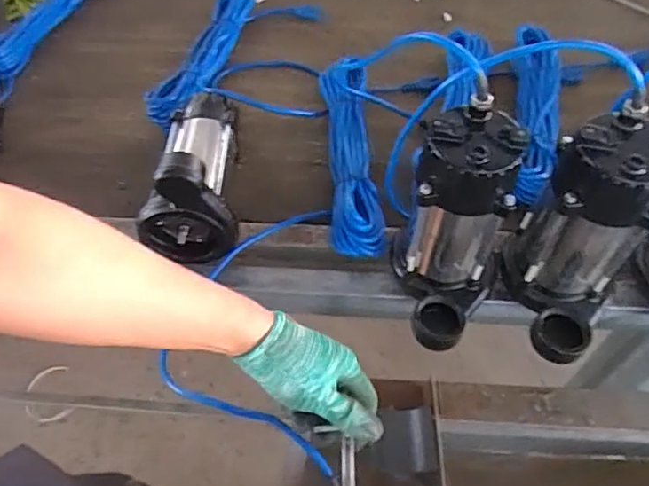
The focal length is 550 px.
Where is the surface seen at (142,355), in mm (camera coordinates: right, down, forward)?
(-498, 300, 1487)

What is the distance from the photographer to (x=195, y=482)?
52.10 inches

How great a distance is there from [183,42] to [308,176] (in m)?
0.411

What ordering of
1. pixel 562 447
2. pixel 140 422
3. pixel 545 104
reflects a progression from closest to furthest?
pixel 562 447, pixel 545 104, pixel 140 422

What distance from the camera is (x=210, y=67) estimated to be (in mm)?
912

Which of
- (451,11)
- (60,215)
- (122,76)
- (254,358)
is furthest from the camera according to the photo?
(451,11)

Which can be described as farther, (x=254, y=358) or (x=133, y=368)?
(x=133, y=368)

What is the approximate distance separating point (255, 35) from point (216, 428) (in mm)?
944

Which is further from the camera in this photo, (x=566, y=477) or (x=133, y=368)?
(x=133, y=368)

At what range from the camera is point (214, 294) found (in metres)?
0.449

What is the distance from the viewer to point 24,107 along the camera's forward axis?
88.1 cm

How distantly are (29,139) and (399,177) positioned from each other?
23.38 inches

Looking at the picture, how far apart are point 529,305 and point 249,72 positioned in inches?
23.24

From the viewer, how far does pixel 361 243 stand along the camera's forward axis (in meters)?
0.681

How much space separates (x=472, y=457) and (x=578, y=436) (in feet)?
0.388

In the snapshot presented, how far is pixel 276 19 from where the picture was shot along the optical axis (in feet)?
3.357

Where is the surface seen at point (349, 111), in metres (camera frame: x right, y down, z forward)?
(0.036, -0.202, 0.824)

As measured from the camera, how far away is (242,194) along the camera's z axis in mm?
758

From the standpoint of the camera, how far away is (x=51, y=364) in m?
1.459

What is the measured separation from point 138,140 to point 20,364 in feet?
3.141

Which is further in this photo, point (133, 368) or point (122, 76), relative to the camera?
point (133, 368)

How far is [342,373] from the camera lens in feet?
1.627

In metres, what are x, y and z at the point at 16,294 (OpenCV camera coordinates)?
(-0.209, 0.035, 0.362)
